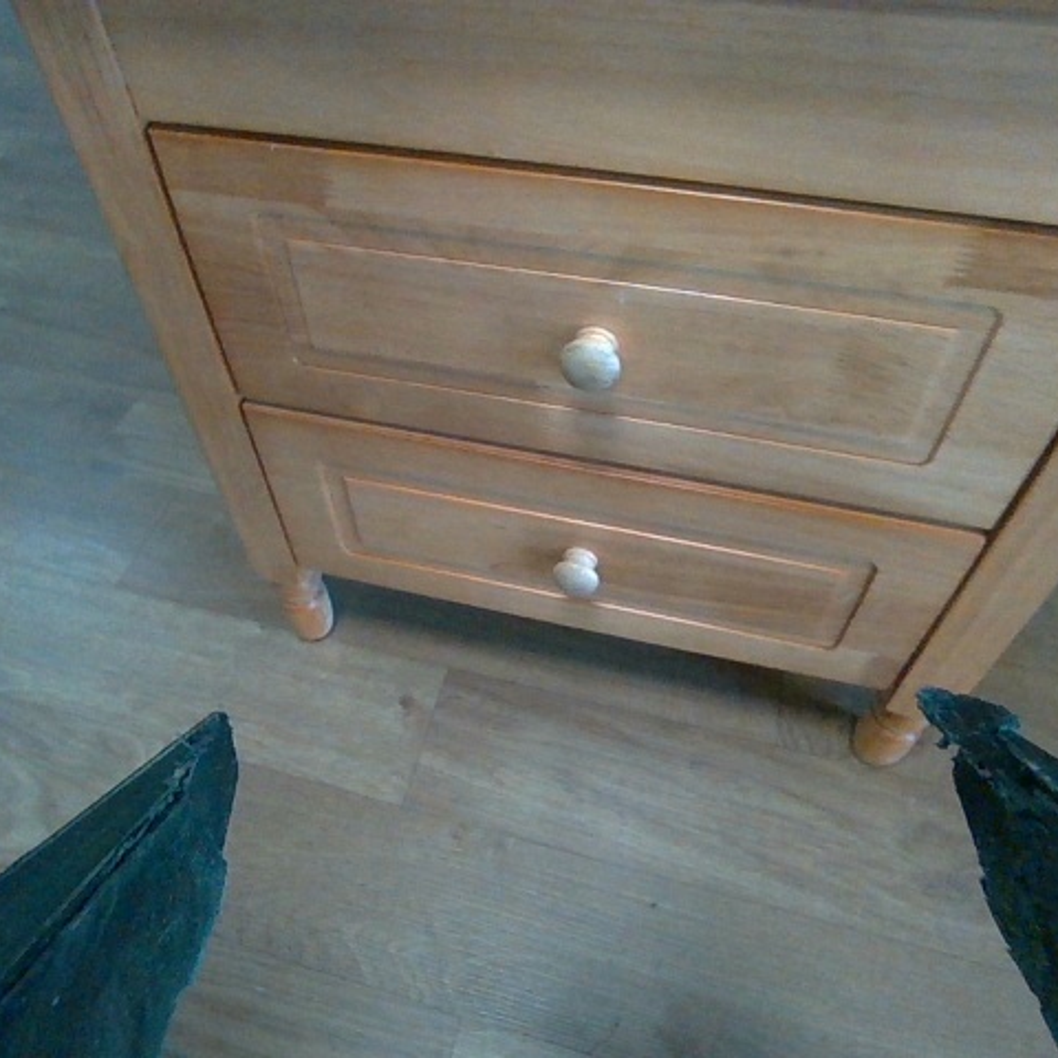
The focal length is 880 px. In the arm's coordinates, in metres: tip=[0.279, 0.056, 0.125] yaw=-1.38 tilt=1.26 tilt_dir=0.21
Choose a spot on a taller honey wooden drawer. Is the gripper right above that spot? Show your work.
Taller honey wooden drawer: at (397, 298)
Where the gripper would land: below the picture
Error right in the picture ≈ -0.062 m
Error up in the picture ≈ 0.279 m
Picture right, in the arm's axes = (cos(yaw), sin(yaw)) = (cos(-1.38), sin(-1.38)) = (0.190, -0.982)
Picture up, in the arm's axes = (-sin(yaw), cos(yaw)) = (0.982, 0.190)
Move = error right · picture right + error up · picture up = -0.062 · (0.190, -0.982) + 0.279 · (0.982, 0.190) = (0.262, 0.114) m
Target = tip + move = (0.279, 0.056) + (0.262, 0.114) = (0.541, 0.170) m
Distance to move = √(0.262² + 0.114²) = 0.286 m
Lined up (within 0.02 m)? 0.286 ≥ 0.02, so no
